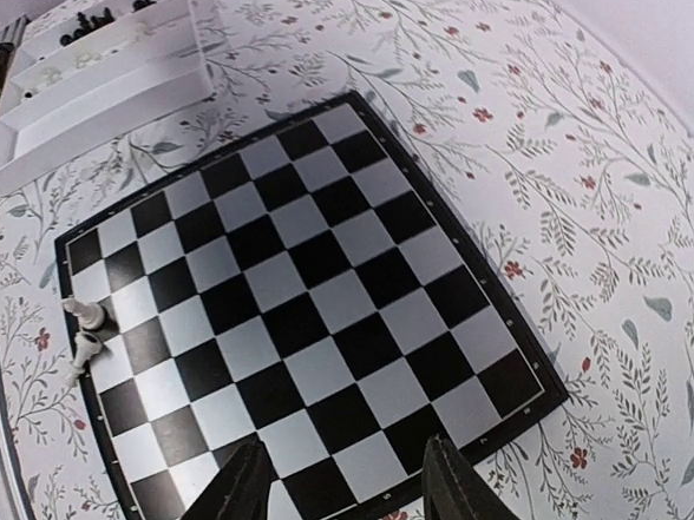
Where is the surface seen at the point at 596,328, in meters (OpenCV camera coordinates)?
(0.176, 0.048, 0.244)

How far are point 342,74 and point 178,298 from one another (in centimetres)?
24.3

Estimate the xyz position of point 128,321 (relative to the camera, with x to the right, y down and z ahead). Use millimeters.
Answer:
(-147, 42, 242)

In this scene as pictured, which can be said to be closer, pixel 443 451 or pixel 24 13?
pixel 443 451

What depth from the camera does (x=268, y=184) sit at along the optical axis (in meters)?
0.28

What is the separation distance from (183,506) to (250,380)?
0.09 meters

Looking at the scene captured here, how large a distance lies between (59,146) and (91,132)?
0.04 m

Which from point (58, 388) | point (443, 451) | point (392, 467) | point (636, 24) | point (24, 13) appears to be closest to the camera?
point (443, 451)

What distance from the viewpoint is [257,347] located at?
0.23 metres

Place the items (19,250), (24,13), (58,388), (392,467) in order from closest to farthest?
1. (392,467)
2. (58,388)
3. (19,250)
4. (24,13)

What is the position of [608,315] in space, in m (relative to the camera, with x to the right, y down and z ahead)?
(0.188, 0.040, 0.246)

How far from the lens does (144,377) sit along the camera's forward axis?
0.23m

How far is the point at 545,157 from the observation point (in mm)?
300

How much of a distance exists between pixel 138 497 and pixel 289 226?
204mm

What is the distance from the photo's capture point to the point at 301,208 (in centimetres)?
27.0

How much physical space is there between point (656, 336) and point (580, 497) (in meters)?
0.13

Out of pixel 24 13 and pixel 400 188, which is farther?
pixel 24 13

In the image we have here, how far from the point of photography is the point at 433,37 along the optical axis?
36.4 cm

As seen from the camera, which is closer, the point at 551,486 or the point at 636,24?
the point at 551,486

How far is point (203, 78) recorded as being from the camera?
1.049 ft

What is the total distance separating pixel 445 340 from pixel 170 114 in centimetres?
30.8

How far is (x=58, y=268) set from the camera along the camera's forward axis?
0.858 ft

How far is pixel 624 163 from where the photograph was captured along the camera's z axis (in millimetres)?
297
